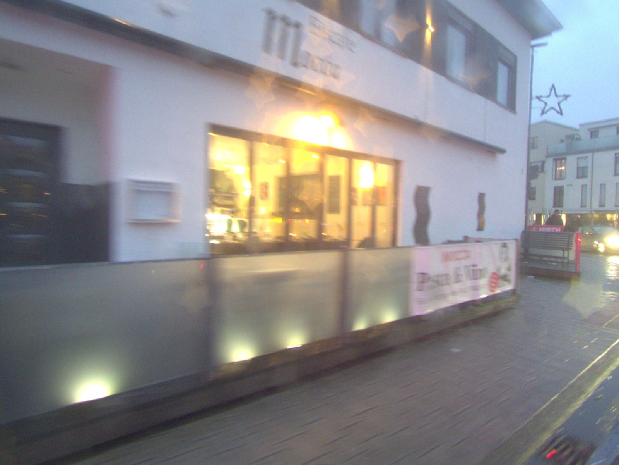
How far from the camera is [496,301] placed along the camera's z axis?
1112 centimetres

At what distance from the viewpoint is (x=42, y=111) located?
4867mm

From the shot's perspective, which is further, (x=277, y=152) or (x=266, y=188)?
(x=266, y=188)

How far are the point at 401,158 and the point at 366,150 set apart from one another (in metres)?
1.18

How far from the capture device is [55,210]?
5048 mm

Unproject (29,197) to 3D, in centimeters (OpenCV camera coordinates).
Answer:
(-344, -41, 487)

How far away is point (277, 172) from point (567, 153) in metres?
45.3

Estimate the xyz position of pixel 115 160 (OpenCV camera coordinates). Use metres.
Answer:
(-2.20, -0.79, 4.46)

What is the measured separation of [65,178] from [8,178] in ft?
1.89

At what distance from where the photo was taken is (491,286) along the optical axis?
5.74 m

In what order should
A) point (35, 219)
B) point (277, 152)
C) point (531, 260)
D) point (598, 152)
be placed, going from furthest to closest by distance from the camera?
point (598, 152) → point (531, 260) → point (277, 152) → point (35, 219)

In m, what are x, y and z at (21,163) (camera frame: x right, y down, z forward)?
(-3.49, -0.81, 4.82)

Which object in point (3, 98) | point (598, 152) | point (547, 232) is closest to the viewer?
point (3, 98)

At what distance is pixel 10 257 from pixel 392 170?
6.55 meters

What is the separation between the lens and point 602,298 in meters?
7.27

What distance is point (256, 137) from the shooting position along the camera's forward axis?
18.8 ft

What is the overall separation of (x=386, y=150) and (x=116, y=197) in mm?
4967

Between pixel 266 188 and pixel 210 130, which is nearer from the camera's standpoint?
pixel 210 130

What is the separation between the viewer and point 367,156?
7.29 metres

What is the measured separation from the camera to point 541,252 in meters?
11.6

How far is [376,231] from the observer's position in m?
7.54

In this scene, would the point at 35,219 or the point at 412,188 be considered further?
the point at 412,188

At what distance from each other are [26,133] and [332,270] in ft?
13.5
